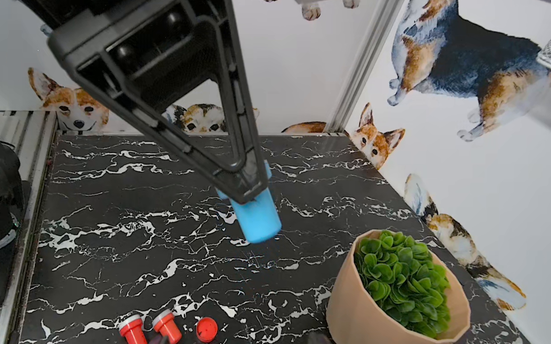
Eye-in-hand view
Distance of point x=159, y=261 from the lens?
Roughly 416 millimetres.
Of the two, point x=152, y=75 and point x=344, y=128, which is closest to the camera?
It looks like point x=152, y=75 is nearer.
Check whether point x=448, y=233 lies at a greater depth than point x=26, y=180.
Yes
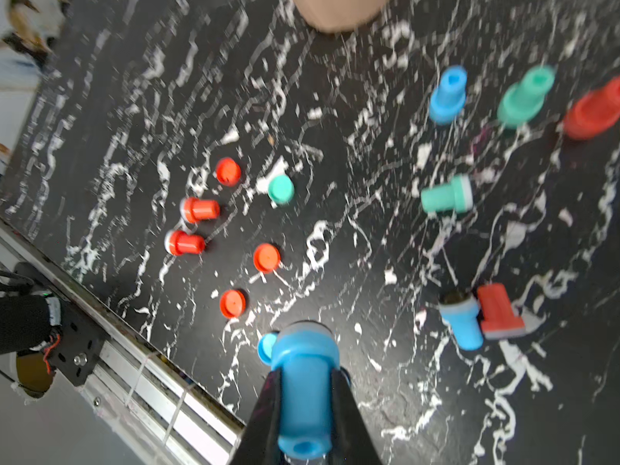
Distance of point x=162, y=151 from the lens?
Roughly 323 millimetres.
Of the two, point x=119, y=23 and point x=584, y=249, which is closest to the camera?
It looks like point x=584, y=249 is nearer.
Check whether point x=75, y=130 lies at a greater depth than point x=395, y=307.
Yes
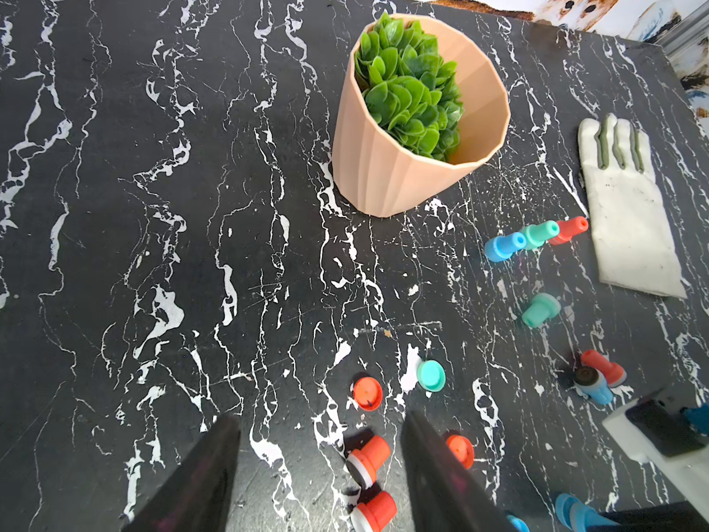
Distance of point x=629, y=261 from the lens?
Roughly 422 millimetres.
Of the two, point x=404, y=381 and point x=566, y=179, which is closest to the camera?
It looks like point x=404, y=381 is nearer.
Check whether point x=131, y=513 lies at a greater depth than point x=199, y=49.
No
